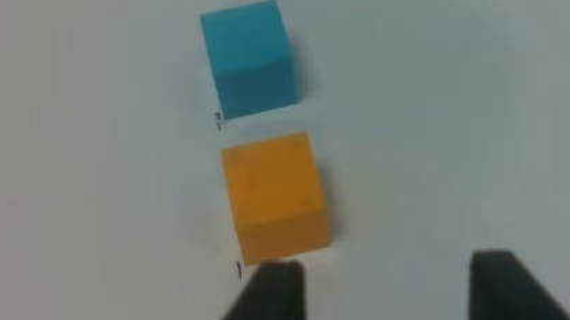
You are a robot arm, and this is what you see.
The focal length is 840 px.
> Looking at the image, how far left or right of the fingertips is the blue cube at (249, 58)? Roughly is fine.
left 4 cm
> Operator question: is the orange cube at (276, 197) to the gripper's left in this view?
yes
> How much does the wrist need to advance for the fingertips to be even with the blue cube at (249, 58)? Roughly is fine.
29 cm
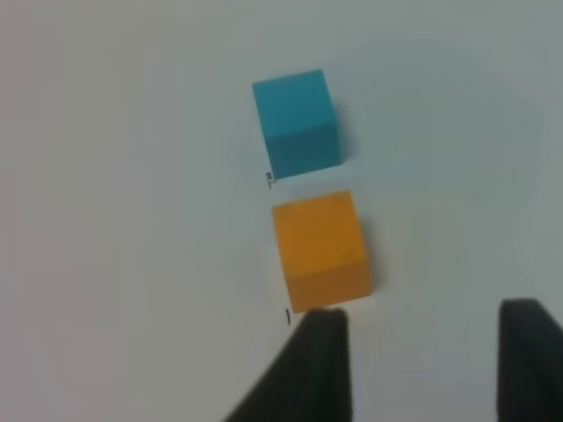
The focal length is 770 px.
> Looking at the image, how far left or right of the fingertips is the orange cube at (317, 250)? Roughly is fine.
left 3 cm
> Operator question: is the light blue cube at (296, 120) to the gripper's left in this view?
yes
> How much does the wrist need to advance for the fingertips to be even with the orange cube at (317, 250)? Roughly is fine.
22 cm
